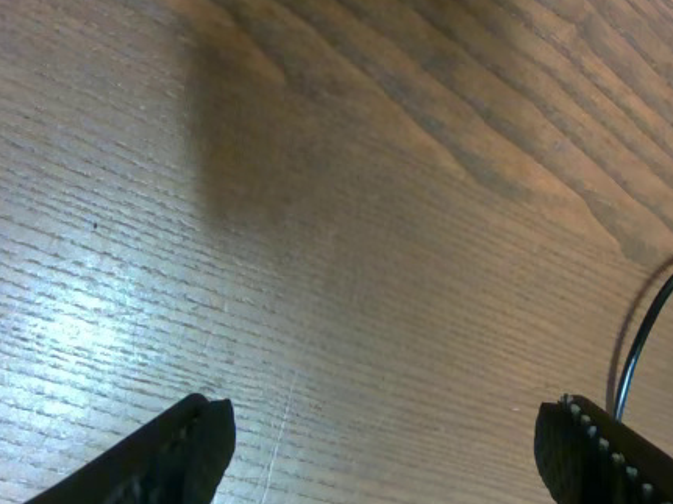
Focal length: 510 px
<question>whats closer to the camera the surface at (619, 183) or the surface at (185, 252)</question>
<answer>The surface at (185, 252), I think.</answer>
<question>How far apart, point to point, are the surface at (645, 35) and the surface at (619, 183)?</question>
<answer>Roughly 6.1 cm in a straight line.</answer>
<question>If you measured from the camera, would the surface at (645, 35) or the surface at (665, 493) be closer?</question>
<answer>Closer: the surface at (665, 493)</answer>
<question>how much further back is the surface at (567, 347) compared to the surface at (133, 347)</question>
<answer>4.3 cm farther.</answer>
